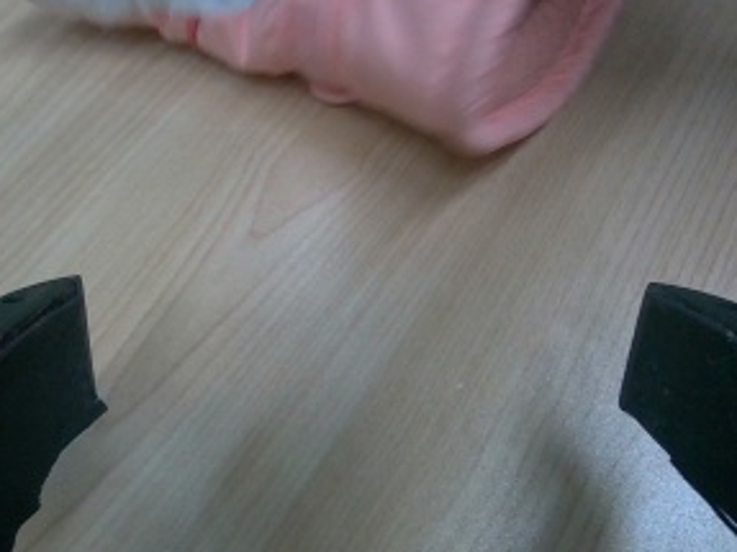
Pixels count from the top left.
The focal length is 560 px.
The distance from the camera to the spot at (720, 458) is 3.1 inches.
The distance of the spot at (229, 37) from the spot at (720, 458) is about 6.3 inches.
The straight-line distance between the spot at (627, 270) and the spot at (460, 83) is 2.3 inches.
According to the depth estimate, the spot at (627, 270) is 5.2 inches from the camera.
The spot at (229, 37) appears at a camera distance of 6.6 inches.
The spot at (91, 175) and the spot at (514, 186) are 4.8 inches apart.
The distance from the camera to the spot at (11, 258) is 5.8 inches.
